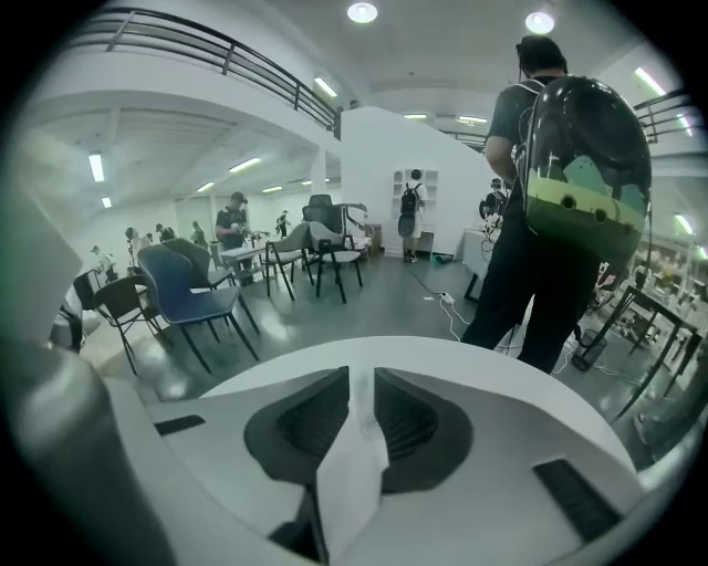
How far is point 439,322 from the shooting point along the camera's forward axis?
56.30 inches

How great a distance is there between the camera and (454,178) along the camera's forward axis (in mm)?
3036

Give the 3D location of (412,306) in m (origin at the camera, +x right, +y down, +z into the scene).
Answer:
(0.577, 0.223, 1.681)

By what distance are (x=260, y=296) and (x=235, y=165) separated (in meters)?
4.238

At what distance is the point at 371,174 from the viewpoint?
3608 mm

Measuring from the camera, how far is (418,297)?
1.862 meters

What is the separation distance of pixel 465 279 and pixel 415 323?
1.645m

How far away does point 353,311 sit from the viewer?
1.611 m

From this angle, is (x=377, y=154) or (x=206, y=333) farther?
(x=377, y=154)

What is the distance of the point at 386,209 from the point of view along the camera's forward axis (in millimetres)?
3763

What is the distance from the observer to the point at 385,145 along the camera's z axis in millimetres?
3225

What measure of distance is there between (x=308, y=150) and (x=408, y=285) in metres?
4.128

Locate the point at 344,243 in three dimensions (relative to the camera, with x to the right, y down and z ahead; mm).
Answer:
(-147, -510, 2006)

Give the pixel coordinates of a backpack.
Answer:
(559,188)

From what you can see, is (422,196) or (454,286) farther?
(422,196)

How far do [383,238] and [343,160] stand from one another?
2322mm

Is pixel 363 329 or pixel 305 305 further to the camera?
pixel 305 305

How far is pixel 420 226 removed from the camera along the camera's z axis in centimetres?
299.3
